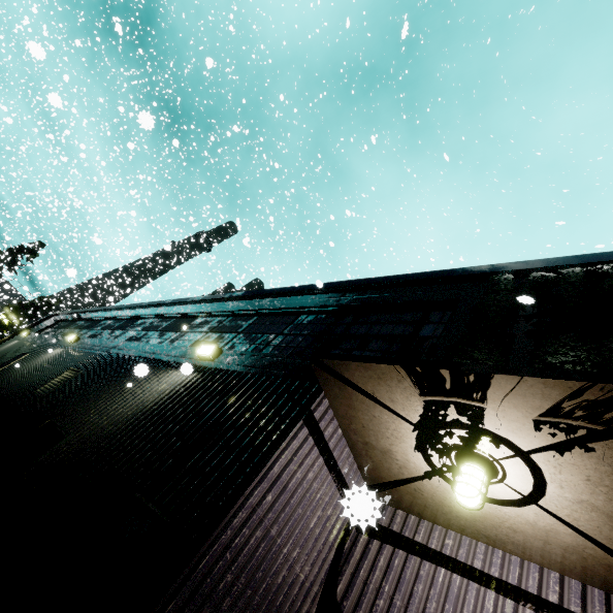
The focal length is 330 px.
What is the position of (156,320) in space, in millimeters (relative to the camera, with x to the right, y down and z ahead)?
(-4940, 488, 10866)

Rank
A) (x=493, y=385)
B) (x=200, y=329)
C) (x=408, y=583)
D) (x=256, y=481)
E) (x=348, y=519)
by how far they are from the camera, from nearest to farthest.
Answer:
(x=493, y=385) < (x=256, y=481) < (x=408, y=583) < (x=348, y=519) < (x=200, y=329)

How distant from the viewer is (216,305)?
911 centimetres

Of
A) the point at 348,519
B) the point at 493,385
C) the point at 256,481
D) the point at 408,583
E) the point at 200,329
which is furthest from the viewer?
the point at 200,329

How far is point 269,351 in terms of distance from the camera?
5.74m

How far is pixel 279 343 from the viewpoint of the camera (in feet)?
19.3

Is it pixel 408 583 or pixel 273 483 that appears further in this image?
pixel 408 583

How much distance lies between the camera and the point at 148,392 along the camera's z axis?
5754 mm

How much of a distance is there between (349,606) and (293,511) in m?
1.33

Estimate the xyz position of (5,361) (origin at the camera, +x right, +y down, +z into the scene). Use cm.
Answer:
(-1249, 233, 1371)

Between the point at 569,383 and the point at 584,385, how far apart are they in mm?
80

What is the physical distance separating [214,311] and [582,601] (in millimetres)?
8034

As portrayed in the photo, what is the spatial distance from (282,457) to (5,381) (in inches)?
467

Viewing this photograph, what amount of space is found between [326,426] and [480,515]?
1844 mm

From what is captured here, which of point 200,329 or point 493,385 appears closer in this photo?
point 493,385

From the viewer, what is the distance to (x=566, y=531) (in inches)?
114

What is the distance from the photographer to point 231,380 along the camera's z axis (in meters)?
5.02

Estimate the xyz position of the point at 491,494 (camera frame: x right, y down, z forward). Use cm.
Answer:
(181, 185, 320)

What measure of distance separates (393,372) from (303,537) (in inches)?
84.6

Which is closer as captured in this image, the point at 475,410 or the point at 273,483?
the point at 475,410

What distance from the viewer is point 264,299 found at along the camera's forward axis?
7964 millimetres

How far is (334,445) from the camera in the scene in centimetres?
405

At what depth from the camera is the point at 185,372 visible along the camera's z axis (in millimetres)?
3365
